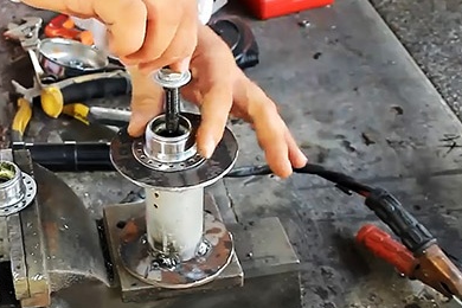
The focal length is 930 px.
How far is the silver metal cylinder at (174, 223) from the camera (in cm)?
67.1
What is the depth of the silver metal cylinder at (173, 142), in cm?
64.2
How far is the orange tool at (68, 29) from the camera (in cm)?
107.9
